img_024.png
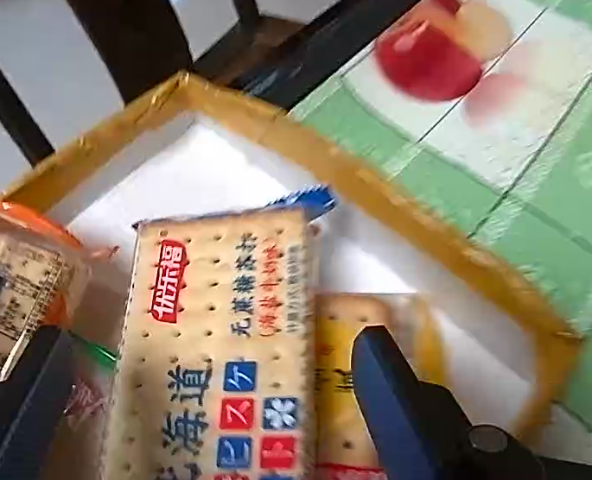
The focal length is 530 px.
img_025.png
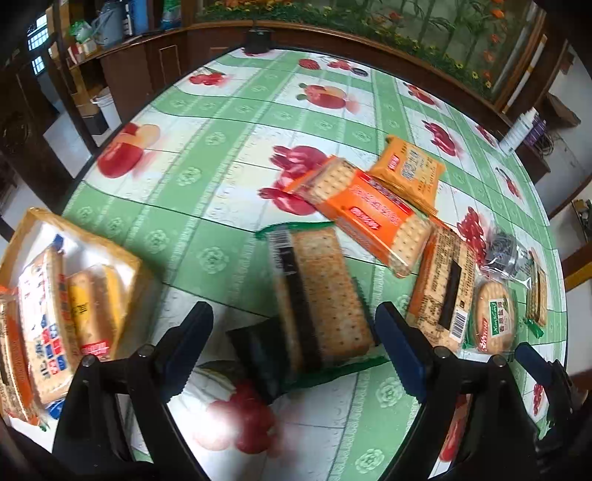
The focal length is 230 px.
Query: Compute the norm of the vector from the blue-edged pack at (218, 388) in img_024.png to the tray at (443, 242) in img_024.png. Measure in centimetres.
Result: Approximately 7.5 cm.
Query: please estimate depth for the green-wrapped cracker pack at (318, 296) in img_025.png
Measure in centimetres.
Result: Roughly 14.3 cm from the viewpoint.
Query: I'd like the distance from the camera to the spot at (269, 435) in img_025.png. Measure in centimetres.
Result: Maybe 10.7 cm.
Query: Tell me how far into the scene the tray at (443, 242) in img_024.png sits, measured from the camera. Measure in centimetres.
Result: The camera is 15.1 cm from the tray at (443, 242) in img_024.png.
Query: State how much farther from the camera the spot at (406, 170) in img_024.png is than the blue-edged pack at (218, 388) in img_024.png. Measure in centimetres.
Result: Depth difference is 8.8 cm.
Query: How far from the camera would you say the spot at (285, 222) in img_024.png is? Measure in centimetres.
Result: Somewhere near 16.2 cm.
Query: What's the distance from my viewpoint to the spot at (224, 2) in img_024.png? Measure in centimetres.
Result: Estimated at 167.3 cm.
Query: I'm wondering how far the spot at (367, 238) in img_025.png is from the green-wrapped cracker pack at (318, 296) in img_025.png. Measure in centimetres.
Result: Straight line: 5.9 cm.
